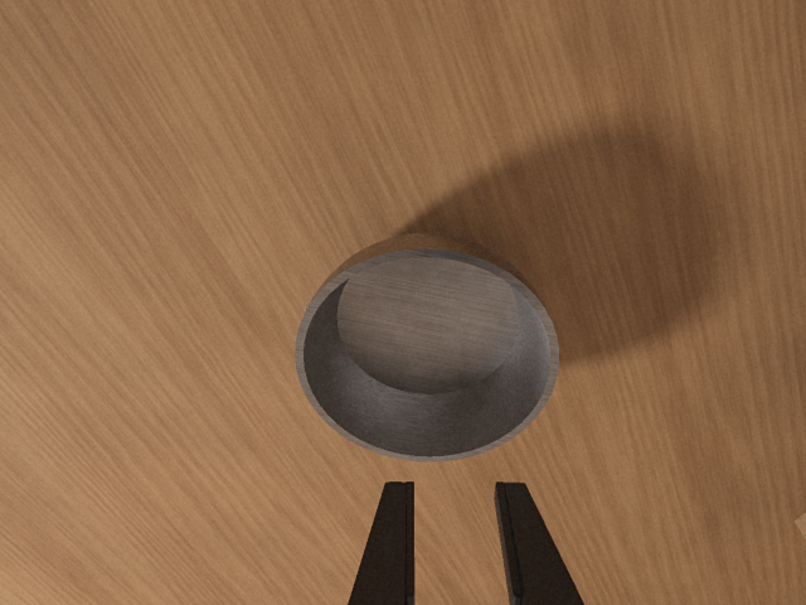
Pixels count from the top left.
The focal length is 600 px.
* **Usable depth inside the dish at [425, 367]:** 2 centimetres
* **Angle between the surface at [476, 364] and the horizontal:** 0 degrees
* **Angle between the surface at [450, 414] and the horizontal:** 69 degrees
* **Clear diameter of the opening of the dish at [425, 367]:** 7 centimetres
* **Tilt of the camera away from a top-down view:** 31 degrees
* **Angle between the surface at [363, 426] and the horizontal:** 83 degrees
